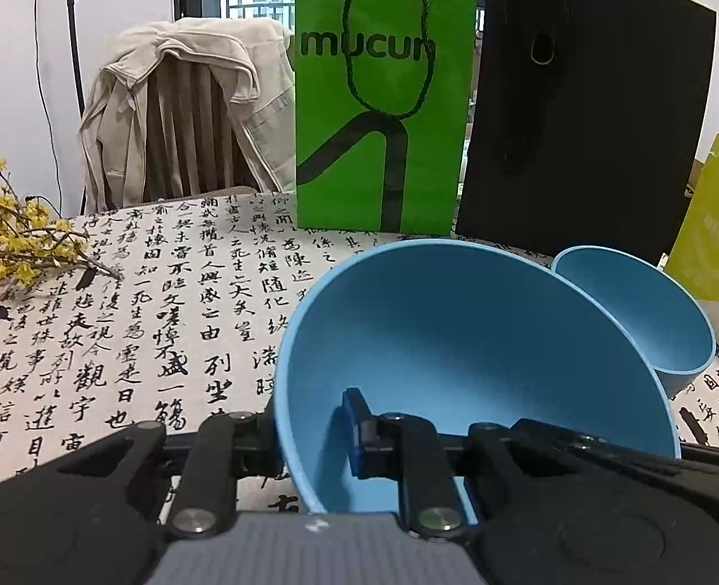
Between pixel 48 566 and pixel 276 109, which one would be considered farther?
pixel 276 109

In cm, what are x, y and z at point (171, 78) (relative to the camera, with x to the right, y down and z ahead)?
(-48.7, -57.3, 93.9)

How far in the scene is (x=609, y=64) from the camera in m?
0.322

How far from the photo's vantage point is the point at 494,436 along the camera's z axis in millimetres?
95

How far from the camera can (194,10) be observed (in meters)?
1.419

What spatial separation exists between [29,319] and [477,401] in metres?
0.390

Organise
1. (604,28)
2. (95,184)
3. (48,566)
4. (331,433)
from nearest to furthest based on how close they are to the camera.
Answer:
(48,566), (331,433), (604,28), (95,184)

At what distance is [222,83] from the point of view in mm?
961

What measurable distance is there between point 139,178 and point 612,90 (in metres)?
1.092

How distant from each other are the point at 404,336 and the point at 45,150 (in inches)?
72.74

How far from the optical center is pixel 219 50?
0.900m

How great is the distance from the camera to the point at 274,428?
101mm

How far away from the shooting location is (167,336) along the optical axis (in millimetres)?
316

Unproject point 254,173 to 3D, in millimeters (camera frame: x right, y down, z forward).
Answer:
(-280, -324, 1088)

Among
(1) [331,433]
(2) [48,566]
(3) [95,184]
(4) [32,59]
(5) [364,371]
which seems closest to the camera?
(2) [48,566]

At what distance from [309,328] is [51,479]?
94 mm

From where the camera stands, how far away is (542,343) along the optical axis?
182 mm

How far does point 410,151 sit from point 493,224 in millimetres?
129

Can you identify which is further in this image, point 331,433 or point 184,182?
point 184,182

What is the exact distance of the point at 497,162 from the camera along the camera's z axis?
1.385ft

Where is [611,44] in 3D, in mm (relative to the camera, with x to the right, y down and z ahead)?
(258, -242, 310)

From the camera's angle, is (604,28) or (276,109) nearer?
(604,28)

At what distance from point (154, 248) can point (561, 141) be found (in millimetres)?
453
